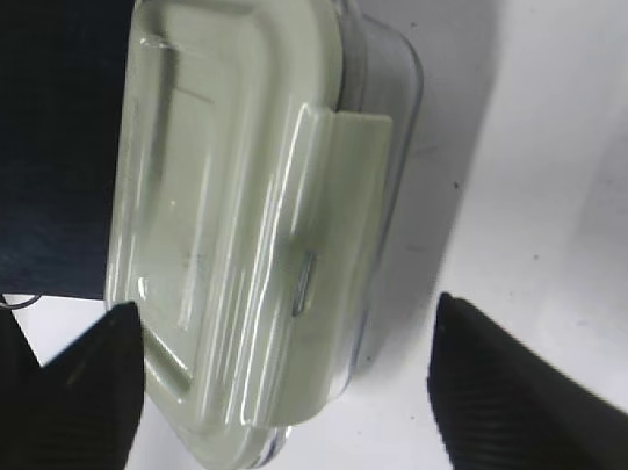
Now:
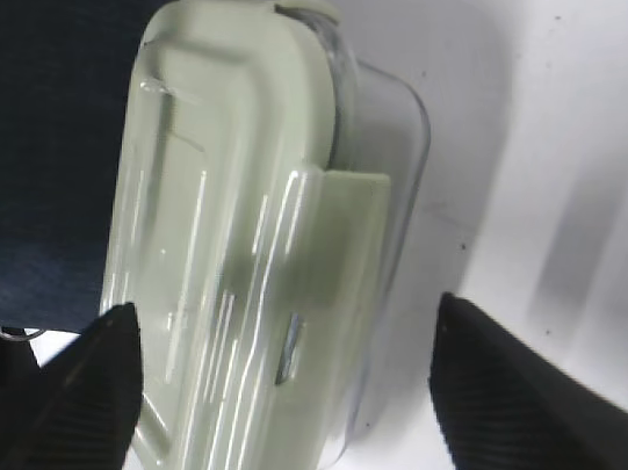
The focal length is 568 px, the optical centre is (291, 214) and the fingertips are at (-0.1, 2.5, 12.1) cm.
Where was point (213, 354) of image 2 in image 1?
[230, 294]
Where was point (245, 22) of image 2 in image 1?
out of view
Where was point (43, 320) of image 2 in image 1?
[42, 286]
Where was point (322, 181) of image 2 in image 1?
[332, 123]
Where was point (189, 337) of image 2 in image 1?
[206, 281]
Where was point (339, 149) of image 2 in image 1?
[347, 92]
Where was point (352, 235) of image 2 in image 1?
[359, 172]
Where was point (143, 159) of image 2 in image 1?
[147, 116]
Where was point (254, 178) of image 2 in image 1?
[267, 123]
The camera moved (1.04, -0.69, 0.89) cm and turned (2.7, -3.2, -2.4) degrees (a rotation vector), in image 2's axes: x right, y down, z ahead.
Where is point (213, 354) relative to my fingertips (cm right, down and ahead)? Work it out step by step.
Match in image 1: (230, 294)
Lens distortion: small
Without the rotation = (230, 294) rotated by (-2.7, 3.2, 2.4) degrees = (258, 319)
Parallax in x = 258 - 213 = 45 px
Pixels from centre = 258 - 291 = -33 px
Depth = (focal length × move right - pixels from centre × move ahead) / parallax = (568 × 1.04 - (-33) × 0.89) / 45 = (590.72 - (-29.37)) / 45 = 620.09 / 45 = 13.8 cm
Right of the camera = (x - centre x) × depth / focal length = (213 - 291) × 13.8 / 568 = -1.9 cm
Down from the camera = (y - centre y) × depth / focal length = (354 - 214) × 13.8 / 568 = 3.4 cm
From the fingertips = (right, down, depth) - fingertips = (-1.9, 3.4, 13.8) - (-0.1, 2.5, 12.1) = (-1.8, 0.9, 1.7) cm
Between the fingers? maybe
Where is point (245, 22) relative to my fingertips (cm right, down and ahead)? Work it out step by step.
Match in image 1: out of view, so can't triangulate
Depth ≈ 13.4 cm
Right of the camera = (x - centre x) × depth / focal length = (245 - 291) × 13.4 / 568 = -1.1 cm
Down from the camera = (y - centre y) × depth / focal length = (22 - 214) × 13.4 / 568 = -4.5 cm
From the fingertips = (right, down, depth) - fingertips = (-1.1, -4.5, 13.4) - (-0.1, 2.5, 12.1) = (-1.0, -7.0, 1.3) cm
Between the fingers? no
